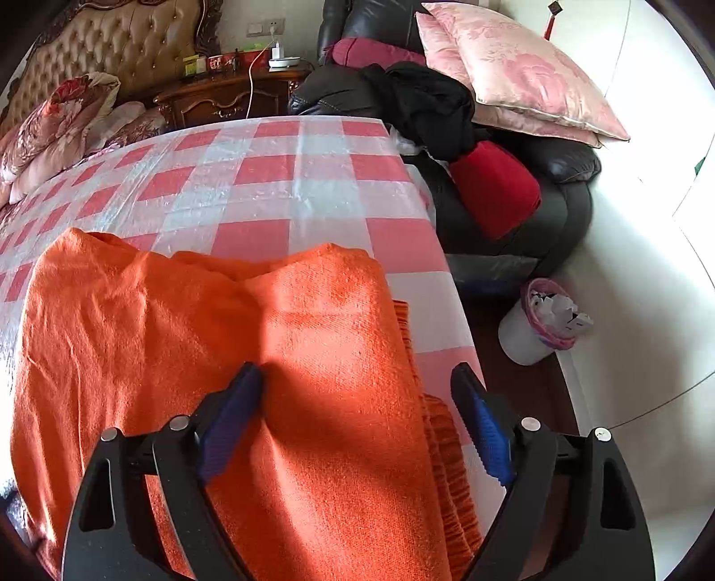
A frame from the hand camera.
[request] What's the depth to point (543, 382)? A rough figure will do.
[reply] around 31 in
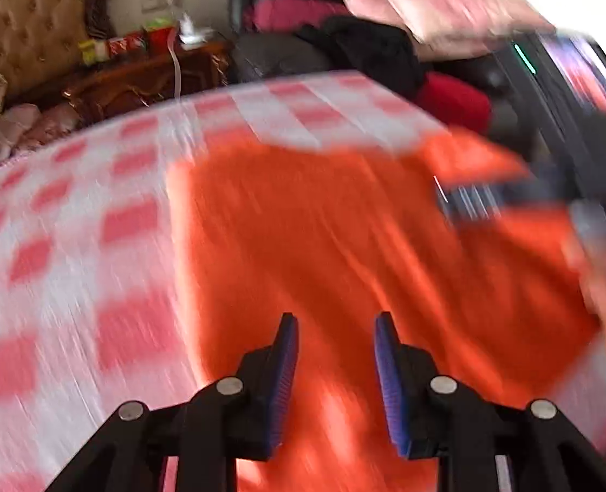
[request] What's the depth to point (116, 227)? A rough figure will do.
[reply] around 11 in
